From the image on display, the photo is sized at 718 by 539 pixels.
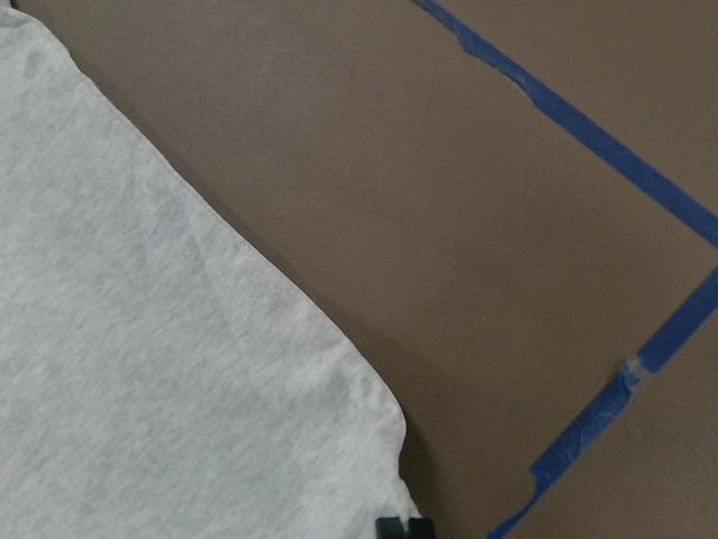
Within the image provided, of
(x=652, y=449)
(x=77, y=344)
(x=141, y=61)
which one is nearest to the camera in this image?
(x=652, y=449)

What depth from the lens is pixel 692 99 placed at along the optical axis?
213 mm

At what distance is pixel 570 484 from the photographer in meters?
0.197

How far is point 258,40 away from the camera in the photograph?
24.9 centimetres

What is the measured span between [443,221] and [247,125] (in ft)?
0.336

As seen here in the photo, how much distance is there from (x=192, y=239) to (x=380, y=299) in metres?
0.090

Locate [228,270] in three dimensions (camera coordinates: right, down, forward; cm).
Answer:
(-5.8, 0.1, 22.9)

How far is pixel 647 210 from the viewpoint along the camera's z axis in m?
0.209

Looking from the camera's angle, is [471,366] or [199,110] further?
[199,110]

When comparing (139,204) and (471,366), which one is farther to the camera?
(139,204)

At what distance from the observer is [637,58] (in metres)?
0.219

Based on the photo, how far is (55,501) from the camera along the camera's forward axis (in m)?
0.224

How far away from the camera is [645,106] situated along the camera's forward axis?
0.215m

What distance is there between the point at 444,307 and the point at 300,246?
6.8 cm

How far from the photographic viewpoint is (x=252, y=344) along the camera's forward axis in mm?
222

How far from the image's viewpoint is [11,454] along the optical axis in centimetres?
23.1

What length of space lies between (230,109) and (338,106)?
0.170 ft

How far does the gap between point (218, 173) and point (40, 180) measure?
0.299 feet

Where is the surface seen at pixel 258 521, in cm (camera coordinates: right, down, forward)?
(-4.1, 10.3, 21.1)

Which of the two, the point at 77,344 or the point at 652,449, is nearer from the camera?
the point at 652,449

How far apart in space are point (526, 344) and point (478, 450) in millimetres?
46

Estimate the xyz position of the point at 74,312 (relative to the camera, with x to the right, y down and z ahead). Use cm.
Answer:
(-13.1, 2.1, 23.8)

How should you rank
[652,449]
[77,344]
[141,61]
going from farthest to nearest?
[141,61] → [77,344] → [652,449]
